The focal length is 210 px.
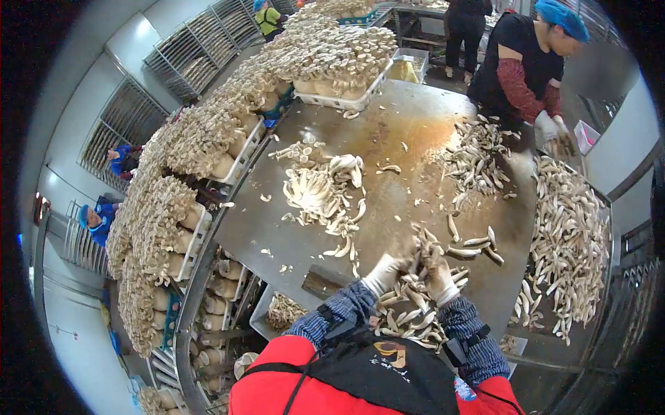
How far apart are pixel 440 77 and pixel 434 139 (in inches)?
70.37

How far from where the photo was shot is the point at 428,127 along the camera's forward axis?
81.6 cm

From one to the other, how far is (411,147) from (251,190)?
0.733m

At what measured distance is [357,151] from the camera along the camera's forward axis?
85.3 cm

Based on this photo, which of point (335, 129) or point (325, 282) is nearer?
point (325, 282)

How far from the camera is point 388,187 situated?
0.776m

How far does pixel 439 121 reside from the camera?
0.819 meters

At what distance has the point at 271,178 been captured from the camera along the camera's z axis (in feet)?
3.021

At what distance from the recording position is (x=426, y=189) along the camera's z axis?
0.735m

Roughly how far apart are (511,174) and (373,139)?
60.3cm

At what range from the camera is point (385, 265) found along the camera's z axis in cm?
48.2

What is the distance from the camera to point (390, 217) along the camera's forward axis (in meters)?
0.730

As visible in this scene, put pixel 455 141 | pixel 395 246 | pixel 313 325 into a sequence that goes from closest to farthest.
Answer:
pixel 313 325 < pixel 395 246 < pixel 455 141

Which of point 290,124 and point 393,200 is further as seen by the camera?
point 290,124

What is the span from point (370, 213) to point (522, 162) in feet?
2.283

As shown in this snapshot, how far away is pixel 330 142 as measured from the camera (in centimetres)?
92.5

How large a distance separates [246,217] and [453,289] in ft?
2.726

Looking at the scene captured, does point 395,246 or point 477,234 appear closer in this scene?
point 395,246

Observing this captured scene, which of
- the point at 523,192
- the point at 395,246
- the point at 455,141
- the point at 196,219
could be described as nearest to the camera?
the point at 395,246

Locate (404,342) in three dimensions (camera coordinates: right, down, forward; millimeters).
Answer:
(195, 435, 561)

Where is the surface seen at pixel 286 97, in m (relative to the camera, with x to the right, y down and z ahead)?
(-0.331, -0.636, 1.075)

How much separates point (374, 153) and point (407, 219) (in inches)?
11.99

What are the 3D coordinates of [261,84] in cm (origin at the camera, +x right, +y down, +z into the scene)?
(-43.0, -63.7, 90.9)
